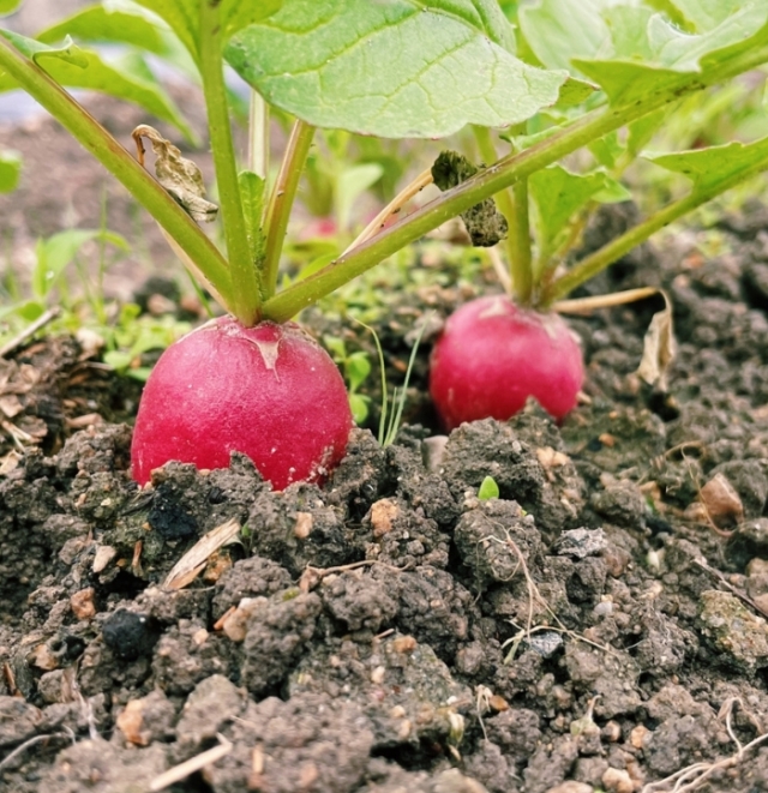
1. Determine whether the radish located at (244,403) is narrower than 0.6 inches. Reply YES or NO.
NO
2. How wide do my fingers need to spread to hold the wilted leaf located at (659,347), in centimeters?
0.6 centimeters
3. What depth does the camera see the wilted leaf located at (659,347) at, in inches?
9.2 inches
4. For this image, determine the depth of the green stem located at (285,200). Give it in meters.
0.196 meters
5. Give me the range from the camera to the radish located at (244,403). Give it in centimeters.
18.8 centimeters
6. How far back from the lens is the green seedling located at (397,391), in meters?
0.240 meters
